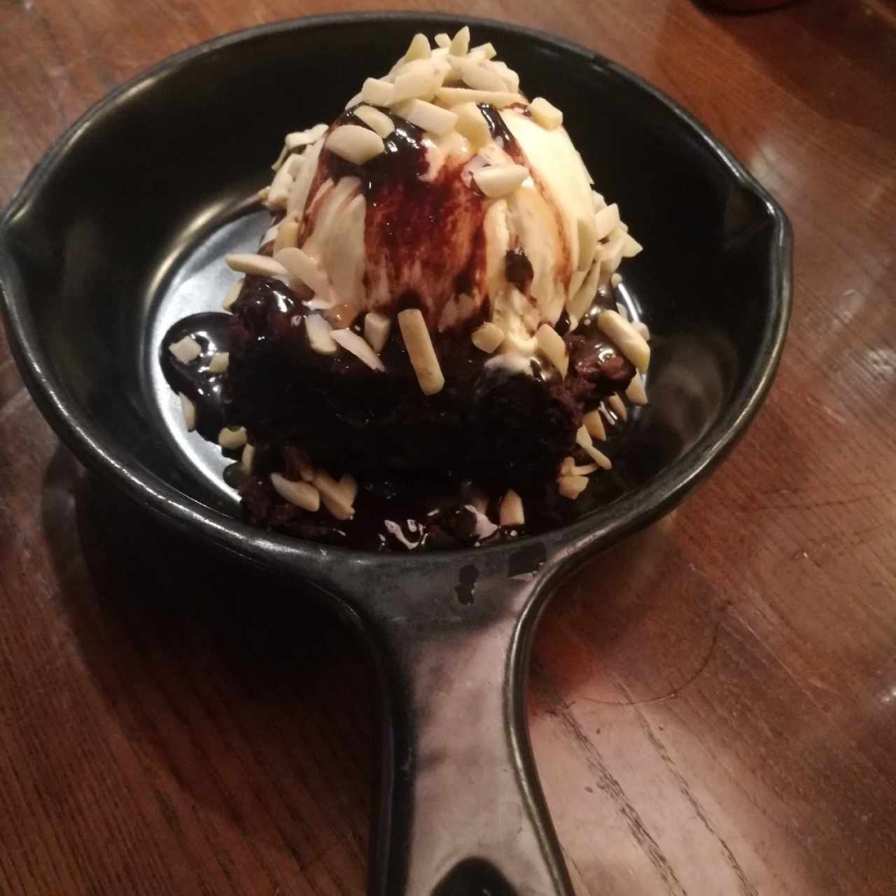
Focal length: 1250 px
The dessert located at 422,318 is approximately 9cm in width.
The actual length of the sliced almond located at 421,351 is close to 2cm.
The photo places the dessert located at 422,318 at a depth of 25cm.
